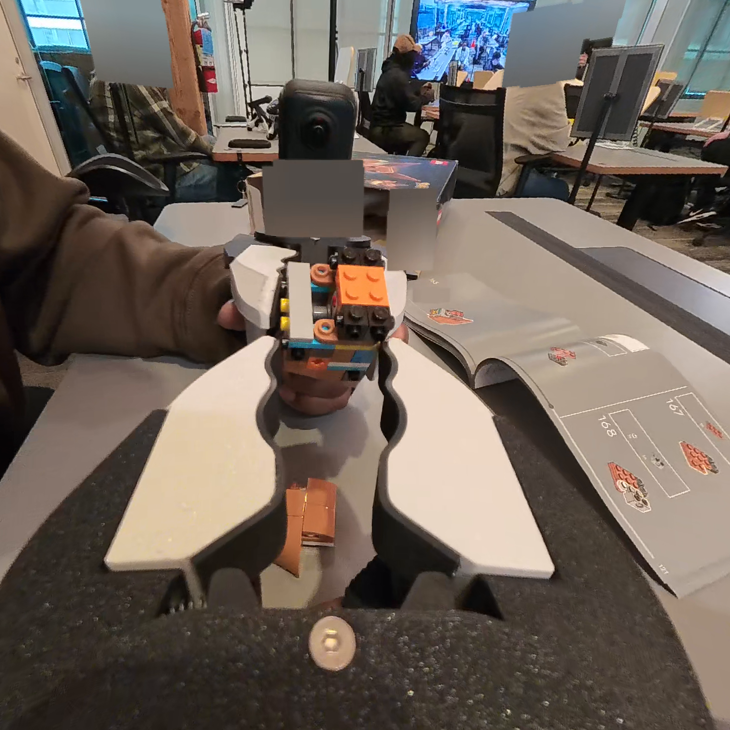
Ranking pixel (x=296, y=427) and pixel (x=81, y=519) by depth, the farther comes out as pixel (x=296, y=427).
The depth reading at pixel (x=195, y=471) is 75 mm.
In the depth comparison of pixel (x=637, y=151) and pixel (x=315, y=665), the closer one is pixel (x=315, y=665).
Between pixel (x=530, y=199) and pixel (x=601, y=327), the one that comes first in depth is pixel (x=601, y=327).
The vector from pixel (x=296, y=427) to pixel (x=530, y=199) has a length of 744 mm.
